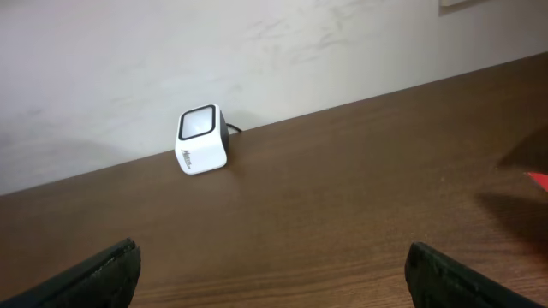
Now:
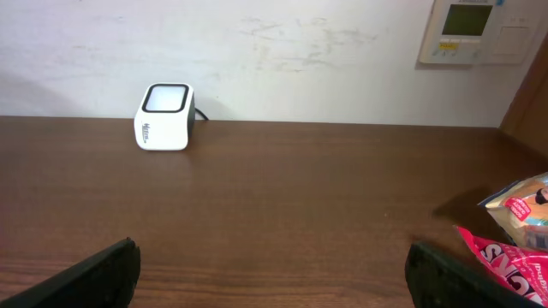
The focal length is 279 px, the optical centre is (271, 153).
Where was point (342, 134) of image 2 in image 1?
[377, 108]
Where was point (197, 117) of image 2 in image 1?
[230, 132]
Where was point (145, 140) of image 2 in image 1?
[188, 166]
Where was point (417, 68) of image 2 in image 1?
[441, 13]
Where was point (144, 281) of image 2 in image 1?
[215, 295]
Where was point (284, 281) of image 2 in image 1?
[347, 271]
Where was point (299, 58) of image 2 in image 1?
[311, 45]
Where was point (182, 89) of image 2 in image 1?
[210, 109]
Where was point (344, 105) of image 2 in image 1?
[372, 78]
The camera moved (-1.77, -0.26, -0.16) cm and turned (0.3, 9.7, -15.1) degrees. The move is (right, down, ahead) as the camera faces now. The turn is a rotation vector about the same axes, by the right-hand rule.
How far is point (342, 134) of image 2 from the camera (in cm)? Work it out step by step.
Match in image 1: (377, 108)
Lens distortion: small
With the camera's turn undone = (377, 108) rotated by (-0.3, -9.7, 15.1) degrees = (334, 133)
Shift in x = 334 - 342 = -8 px, too small to triangulate
Estimated depth ≈ 58.4 cm
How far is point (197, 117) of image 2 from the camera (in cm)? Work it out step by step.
Match in image 1: (230, 132)
Lens distortion: small
With the camera's turn undone = (230, 132) rotated by (-0.3, -9.7, 15.1) degrees = (188, 116)
Shift in x = 188 - 197 = -9 px, too small to triangulate
Estimated depth ≈ 62.5 cm
